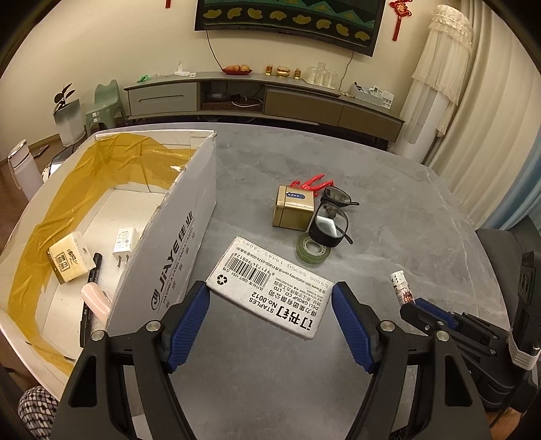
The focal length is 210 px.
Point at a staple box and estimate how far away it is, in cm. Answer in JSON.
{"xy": [269, 288], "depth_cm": 11.1}
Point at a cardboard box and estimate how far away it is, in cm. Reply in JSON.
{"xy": [176, 244], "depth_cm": 17.4}
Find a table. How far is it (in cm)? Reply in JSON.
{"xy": [389, 210], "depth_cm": 37.3}
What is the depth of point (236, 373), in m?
0.172
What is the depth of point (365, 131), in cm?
142.9
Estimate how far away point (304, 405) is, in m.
0.154
